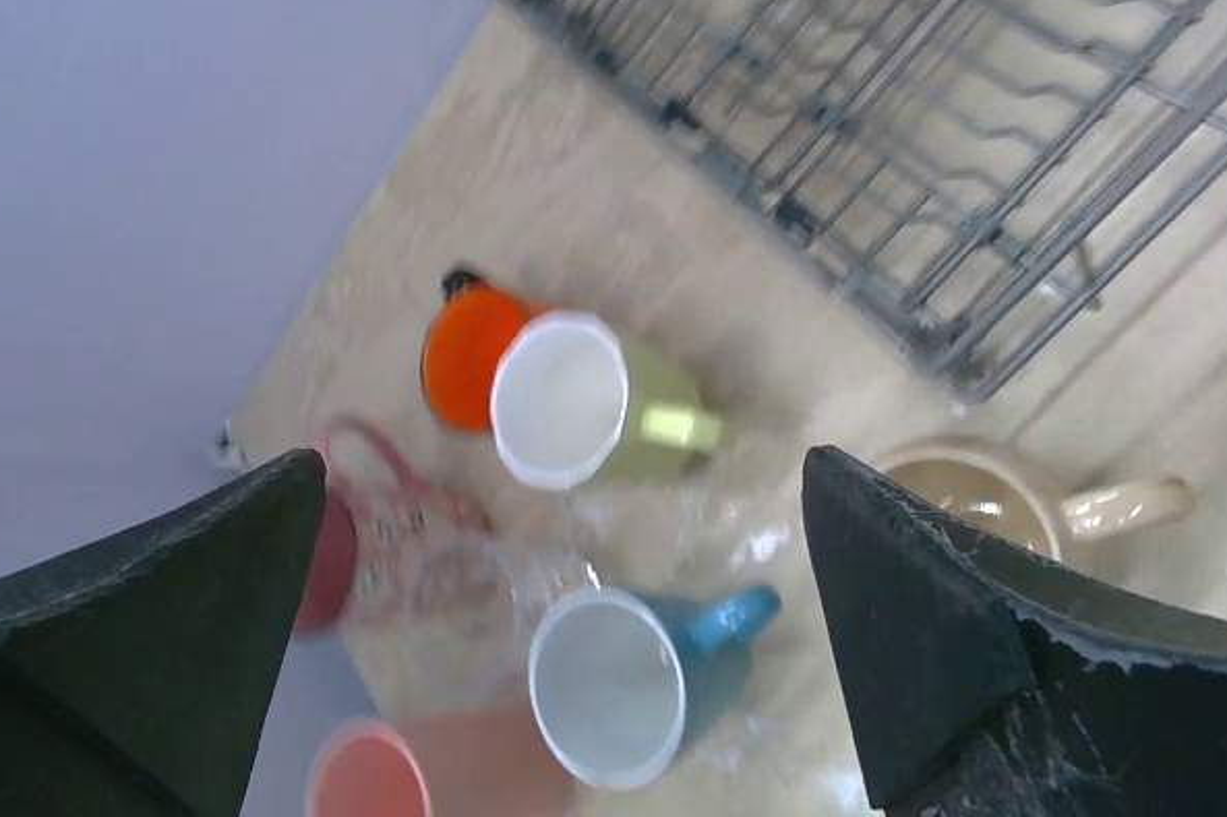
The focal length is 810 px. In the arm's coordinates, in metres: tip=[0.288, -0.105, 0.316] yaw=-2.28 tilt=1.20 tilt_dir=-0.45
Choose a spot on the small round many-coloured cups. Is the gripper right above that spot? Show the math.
Small round many-coloured cups: pixel (607, 683)
Where the gripper would land: (931, 527)
Offset right in the picture ≈ -0.156 m
Offset up in the picture ≈ -0.075 m
Picture right, in the arm's axes = (cos(yaw), sin(yaw)) = (cos(-2.28), sin(-2.28)) = (-0.651, -0.759)
Picture up, in the arm's axes = (-sin(yaw), cos(yaw)) = (0.759, -0.651)
Move = offset right × picture right + offset up × picture up = -0.156 × (-0.651, -0.759) + (-0.075) × (0.759, -0.651) = (0.045, 0.167) m
New position = tip + move = (0.288, -0.105) + (0.045, 0.167) = (0.333, 0.062) m
Length of the move = √(0.045² + 0.167²) = 0.173 m
Lined up (within 0.02 m)? 0.173 ≥ 0.02, so no
